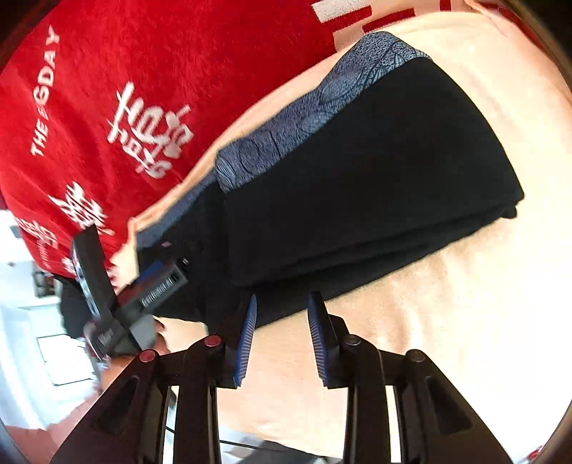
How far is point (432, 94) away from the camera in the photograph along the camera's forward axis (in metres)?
0.098

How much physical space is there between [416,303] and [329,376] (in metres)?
0.084

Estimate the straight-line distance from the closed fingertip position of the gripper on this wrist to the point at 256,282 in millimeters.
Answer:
64

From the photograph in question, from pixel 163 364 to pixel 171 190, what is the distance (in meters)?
0.328

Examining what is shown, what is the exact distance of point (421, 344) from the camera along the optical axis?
0.110 m

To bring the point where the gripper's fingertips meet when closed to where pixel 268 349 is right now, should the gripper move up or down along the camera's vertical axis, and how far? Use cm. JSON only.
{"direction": "down", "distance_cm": 6.1}

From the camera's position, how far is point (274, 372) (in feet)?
0.593

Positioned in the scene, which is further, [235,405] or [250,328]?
[235,405]

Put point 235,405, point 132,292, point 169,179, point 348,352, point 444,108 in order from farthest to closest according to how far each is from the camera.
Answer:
1. point 169,179
2. point 235,405
3. point 132,292
4. point 444,108
5. point 348,352

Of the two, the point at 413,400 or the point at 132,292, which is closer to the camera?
the point at 413,400

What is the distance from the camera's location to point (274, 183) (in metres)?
0.176

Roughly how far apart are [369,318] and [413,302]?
31 millimetres

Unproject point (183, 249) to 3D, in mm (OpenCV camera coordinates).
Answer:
(-143, 11, 300)

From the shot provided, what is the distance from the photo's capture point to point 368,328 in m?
0.132

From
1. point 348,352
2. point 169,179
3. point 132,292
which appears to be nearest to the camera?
point 348,352

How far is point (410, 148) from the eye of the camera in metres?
0.107

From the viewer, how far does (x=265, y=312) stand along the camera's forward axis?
183 mm

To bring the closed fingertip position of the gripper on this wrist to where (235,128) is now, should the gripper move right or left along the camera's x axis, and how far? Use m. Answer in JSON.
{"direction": "left", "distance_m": 0.053}

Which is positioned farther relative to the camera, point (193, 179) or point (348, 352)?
point (193, 179)

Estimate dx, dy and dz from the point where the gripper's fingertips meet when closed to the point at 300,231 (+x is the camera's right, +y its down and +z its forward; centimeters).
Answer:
(1.2, -4.4, 2.9)

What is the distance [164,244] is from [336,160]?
1.024 feet

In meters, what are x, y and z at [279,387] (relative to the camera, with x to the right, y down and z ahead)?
(-0.003, 0.139, 0.178)

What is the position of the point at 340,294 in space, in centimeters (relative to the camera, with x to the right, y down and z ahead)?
(4.0, 3.6, 14.6)

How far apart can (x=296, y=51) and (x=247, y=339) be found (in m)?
0.220

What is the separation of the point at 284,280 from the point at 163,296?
0.348ft

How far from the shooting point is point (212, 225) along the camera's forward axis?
250 mm

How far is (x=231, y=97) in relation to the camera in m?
0.189
